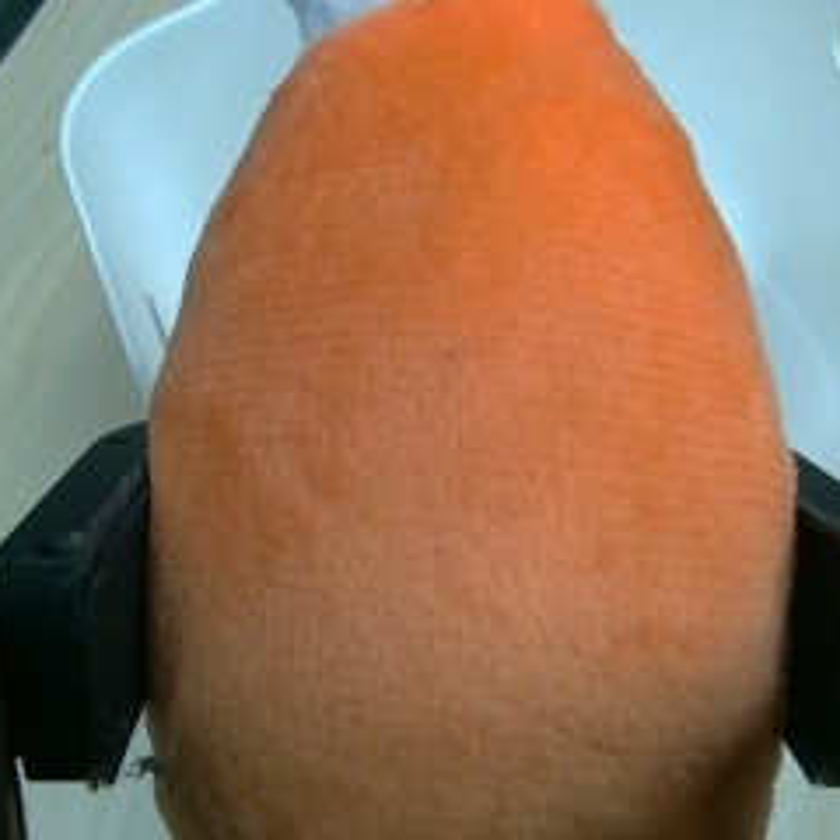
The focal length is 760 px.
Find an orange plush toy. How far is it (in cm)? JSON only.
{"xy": [474, 463], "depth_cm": 6.7}
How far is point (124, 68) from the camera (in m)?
0.208
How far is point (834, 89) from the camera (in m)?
0.266
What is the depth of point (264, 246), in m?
0.076
